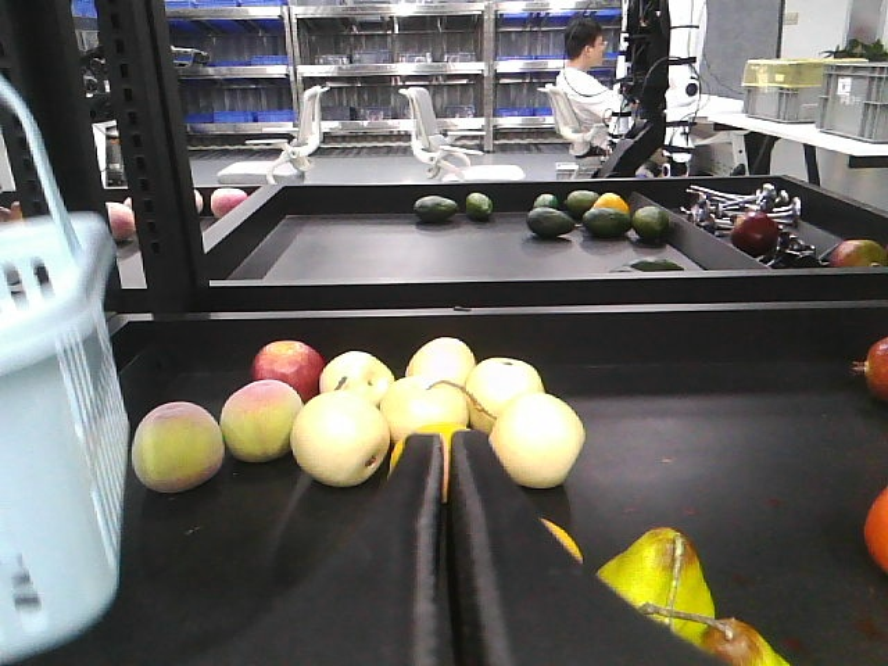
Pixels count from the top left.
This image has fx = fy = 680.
To come at the pear at pixel 658,572 from its side facing away from the gripper, should you approach it from its left or right, in the camera's view?
A. left
B. right

B. right

To set a cup down as far from the pear at pixel 658,572 as possible, which side of the image should it go on, left or right?
A. right
B. left

B. left

Starting from the middle of the photo, should the arm slide left or right to touch the basket at pixel 63,416?
A. left
B. right

A. left

